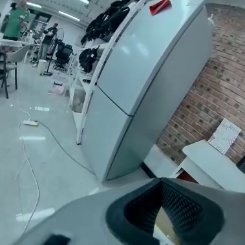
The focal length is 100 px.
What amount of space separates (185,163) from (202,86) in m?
0.803

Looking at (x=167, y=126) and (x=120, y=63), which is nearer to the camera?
(x=120, y=63)

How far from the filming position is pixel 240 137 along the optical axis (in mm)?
394

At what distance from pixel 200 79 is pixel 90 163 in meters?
1.343

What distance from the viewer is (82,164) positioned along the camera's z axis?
95.4 centimetres

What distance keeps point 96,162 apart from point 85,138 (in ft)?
0.911

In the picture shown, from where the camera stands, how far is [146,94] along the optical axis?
0.516 metres

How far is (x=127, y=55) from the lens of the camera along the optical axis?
583mm

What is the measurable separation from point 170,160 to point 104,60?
1.145 meters

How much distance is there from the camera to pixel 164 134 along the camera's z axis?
98.5 cm

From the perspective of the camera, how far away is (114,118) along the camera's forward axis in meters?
0.618

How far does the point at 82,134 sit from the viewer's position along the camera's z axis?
1.077 meters

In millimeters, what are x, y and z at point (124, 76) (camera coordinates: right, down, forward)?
(1, -275, 579)

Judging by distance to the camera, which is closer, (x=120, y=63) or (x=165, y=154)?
(x=120, y=63)

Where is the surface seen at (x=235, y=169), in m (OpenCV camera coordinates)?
(0.689, 0.304, 0.297)

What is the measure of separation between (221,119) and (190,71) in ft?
1.628

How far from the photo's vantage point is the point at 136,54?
1.708 feet

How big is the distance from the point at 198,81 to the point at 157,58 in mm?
647

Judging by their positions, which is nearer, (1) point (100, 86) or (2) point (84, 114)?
(1) point (100, 86)

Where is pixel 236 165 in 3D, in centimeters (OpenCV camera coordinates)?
(82.5, 33.0, 35.8)

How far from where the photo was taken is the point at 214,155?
37.2 centimetres
